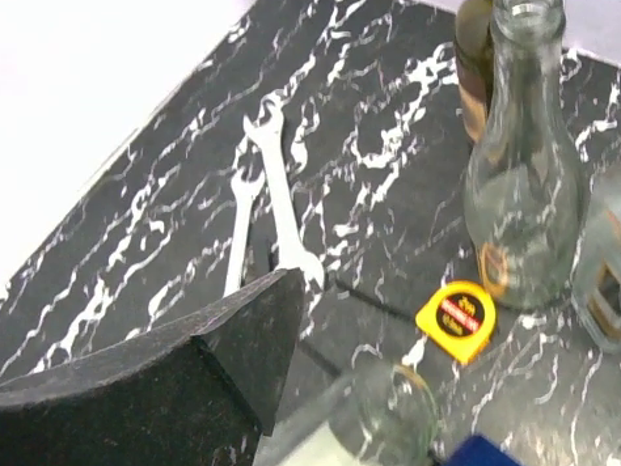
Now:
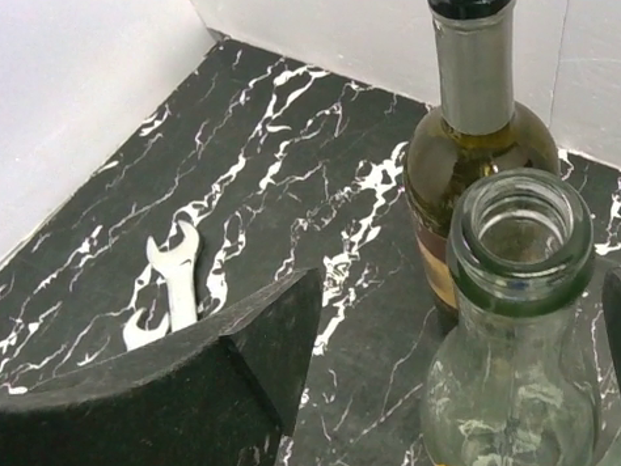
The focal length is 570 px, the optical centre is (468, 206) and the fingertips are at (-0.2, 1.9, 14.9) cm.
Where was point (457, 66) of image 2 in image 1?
out of view
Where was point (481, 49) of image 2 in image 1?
out of view
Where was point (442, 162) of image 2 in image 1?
[480, 24]
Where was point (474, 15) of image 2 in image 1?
out of view
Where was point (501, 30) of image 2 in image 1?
out of view
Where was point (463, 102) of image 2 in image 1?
out of view
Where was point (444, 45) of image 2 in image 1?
out of view
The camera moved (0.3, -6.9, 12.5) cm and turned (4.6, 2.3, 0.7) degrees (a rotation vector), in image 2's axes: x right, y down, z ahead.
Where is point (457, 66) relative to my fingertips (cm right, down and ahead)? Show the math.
Match in image 1: out of view, so can't triangulate
Estimated depth ≈ 19.6 cm
Right of the camera = (x - centre x) * depth / focal length = (457 - 468) * 19.6 / 570 = -0.4 cm
Down from the camera = (y - centre y) * depth / focal length = (66 - 206) * 19.6 / 570 = -4.8 cm
Offset = (right, down, depth) - fingertips = (-0.4, -4.8, 19.6) - (-0.2, 1.9, 14.9) = (-0.2, -6.7, 4.7) cm
Would the fingertips close on that exact spot? no
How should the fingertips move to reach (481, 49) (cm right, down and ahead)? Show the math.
Match in image 1: out of view, so can't triangulate
Estimated depth ≈ 18.8 cm
Right of the camera = (x - centre x) * depth / focal length = (481 - 468) * 18.8 / 570 = 0.4 cm
Down from the camera = (y - centre y) * depth / focal length = (49 - 206) * 18.8 / 570 = -5.2 cm
Offset = (right, down, depth) - fingertips = (0.4, -5.2, 18.8) - (-0.2, 1.9, 14.9) = (0.6, -7.1, 3.9) cm
Would the fingertips close on that exact spot? no
